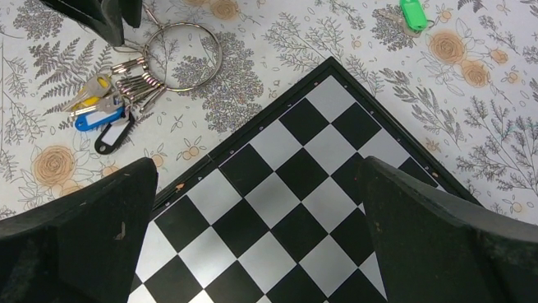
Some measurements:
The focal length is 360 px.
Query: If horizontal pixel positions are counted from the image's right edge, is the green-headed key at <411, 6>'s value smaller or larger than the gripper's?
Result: smaller
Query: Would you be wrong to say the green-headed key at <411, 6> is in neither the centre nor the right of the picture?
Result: yes
